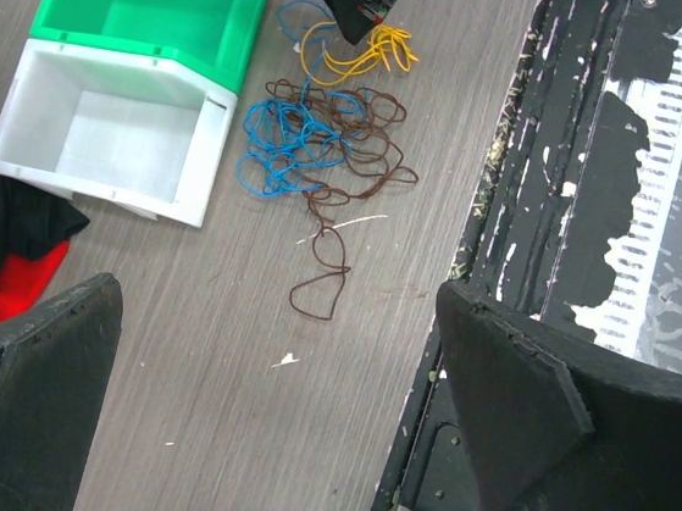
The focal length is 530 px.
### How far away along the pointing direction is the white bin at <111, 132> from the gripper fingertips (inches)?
12.1 inches.

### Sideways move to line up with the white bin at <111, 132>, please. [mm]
164 millimetres to the left.

